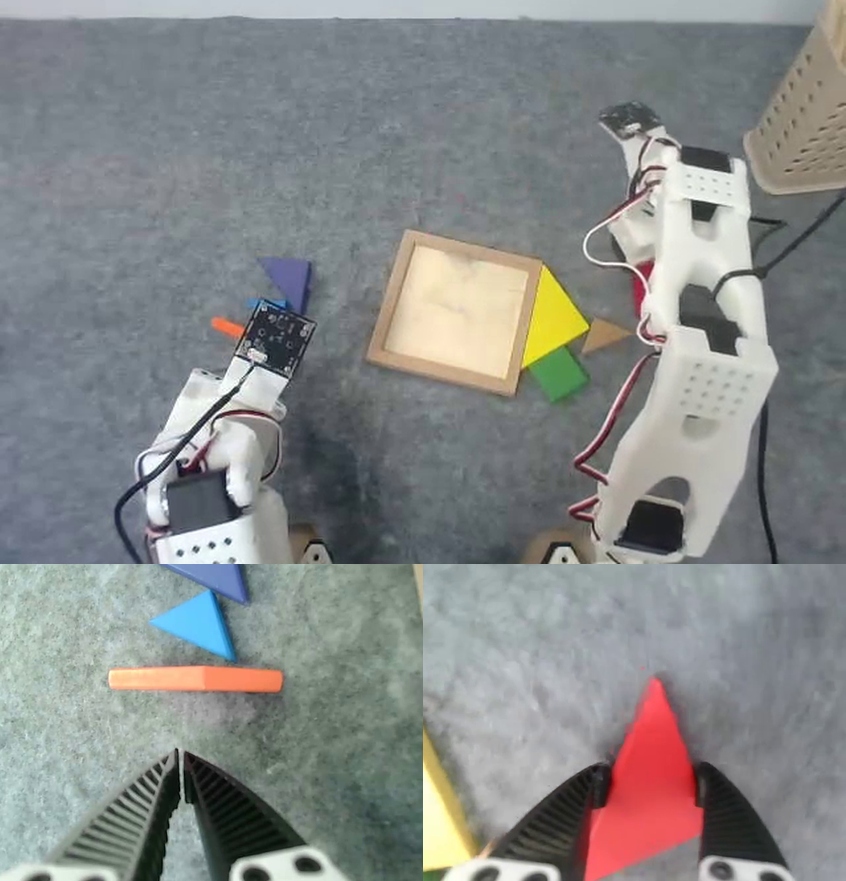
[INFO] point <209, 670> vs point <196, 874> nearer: Point <209, 670>.
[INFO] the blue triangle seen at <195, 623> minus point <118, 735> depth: -25 mm.
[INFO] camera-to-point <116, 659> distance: 193 mm.
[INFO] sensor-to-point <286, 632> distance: 158 mm.
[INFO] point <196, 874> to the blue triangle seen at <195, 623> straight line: 128 mm.
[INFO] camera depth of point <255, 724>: 162 mm.
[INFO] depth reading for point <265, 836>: 89 mm.
